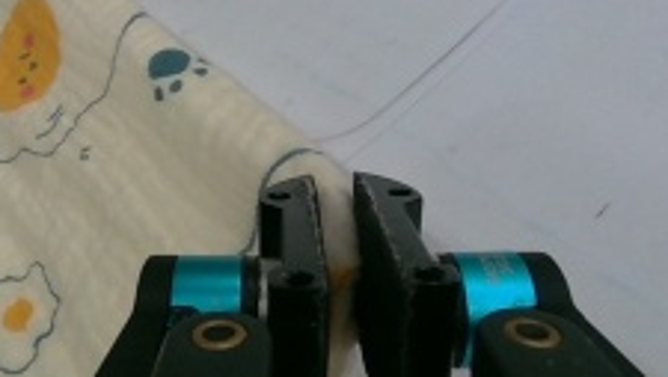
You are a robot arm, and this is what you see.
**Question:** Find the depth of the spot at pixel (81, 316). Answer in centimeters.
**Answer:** ~17.3 cm

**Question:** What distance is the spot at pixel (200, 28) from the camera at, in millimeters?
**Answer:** ~212 mm

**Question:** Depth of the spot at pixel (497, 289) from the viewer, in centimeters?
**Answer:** ~8.4 cm

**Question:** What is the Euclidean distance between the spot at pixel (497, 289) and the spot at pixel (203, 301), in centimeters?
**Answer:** ~3.8 cm

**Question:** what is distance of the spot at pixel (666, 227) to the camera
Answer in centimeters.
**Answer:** ~14.9 cm

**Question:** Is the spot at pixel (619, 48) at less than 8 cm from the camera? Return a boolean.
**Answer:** false

